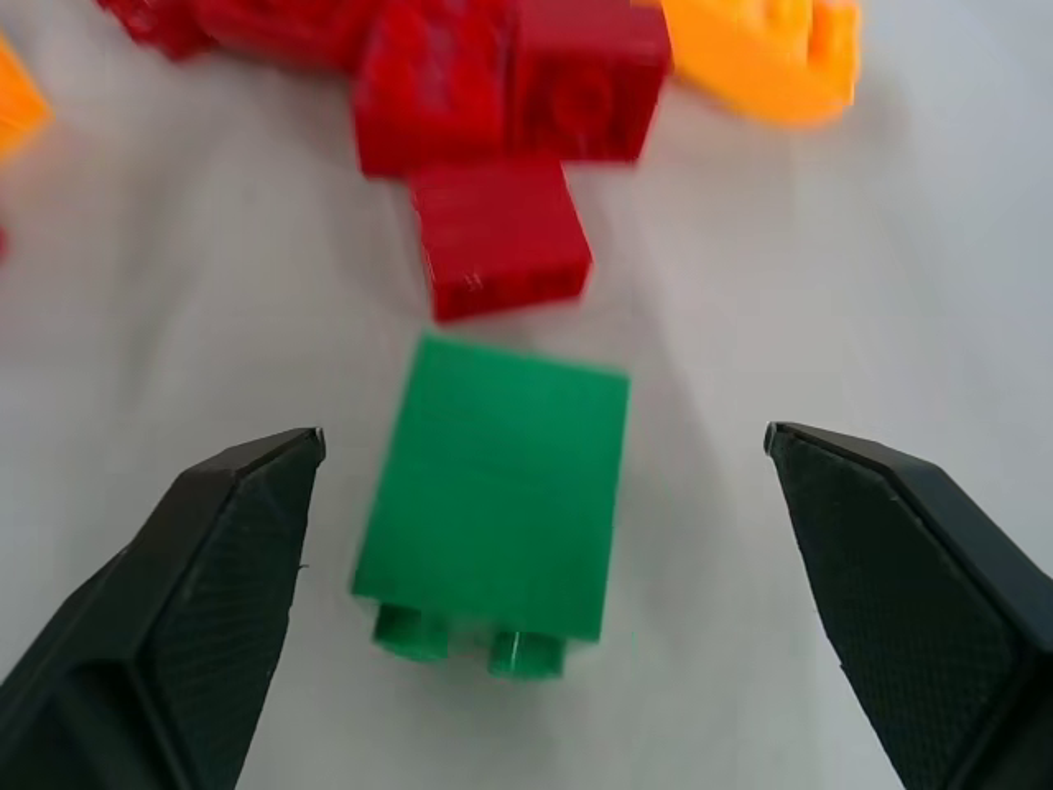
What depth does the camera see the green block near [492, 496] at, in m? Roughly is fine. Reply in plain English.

The depth of the green block near [492, 496] is 0.10 m.

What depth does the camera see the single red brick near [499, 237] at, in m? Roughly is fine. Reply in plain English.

The depth of the single red brick near [499, 237] is 0.14 m.

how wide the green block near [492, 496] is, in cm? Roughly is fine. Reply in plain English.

Width-wise, the green block near [492, 496] comes in at 4 cm.

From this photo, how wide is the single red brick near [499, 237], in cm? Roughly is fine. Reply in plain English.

The single red brick near [499, 237] is approximately 4 cm in width.

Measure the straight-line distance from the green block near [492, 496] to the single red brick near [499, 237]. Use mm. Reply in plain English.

Straight-line distance, the green block near [492, 496] to the single red brick near [499, 237]: 62 mm.

